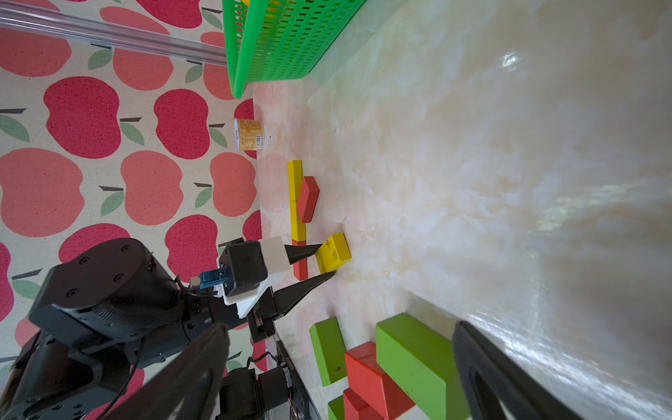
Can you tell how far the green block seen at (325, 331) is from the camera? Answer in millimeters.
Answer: I'd estimate 286mm.
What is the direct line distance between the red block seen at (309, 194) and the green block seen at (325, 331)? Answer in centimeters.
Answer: About 16.1cm, straight-line.
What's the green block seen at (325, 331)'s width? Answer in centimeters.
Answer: Just about 3.7cm.
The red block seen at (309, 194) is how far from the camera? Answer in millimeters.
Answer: Depth: 316mm.
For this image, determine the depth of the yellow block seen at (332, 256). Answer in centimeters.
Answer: 26.7cm, roughly.
